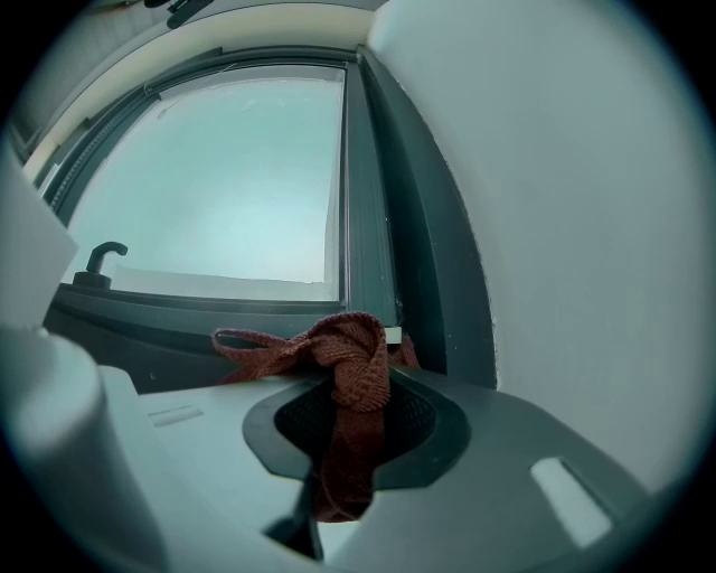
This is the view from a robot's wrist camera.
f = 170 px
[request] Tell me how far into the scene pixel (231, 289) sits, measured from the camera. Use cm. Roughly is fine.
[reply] ~16 cm
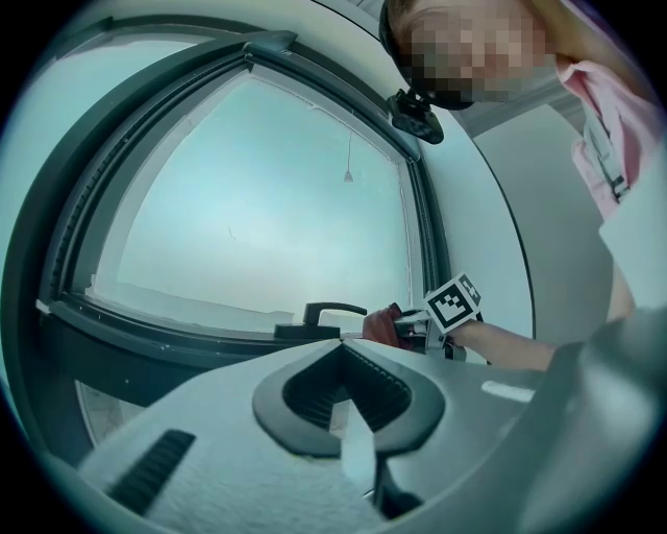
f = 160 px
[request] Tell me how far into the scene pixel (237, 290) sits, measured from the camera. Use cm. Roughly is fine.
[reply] ~23 cm
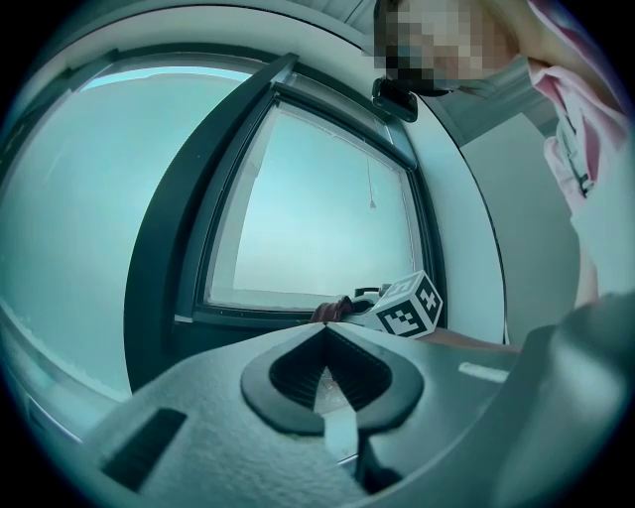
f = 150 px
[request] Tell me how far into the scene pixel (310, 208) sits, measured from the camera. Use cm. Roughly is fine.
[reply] ~45 cm
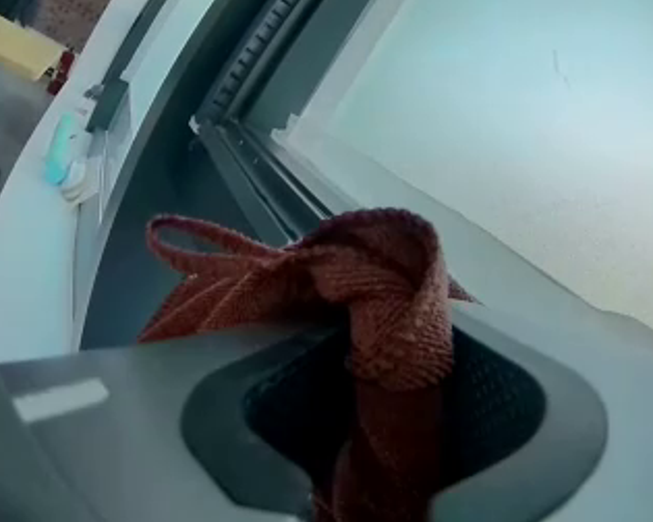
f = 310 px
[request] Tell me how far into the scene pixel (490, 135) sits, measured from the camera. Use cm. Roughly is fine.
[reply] ~17 cm
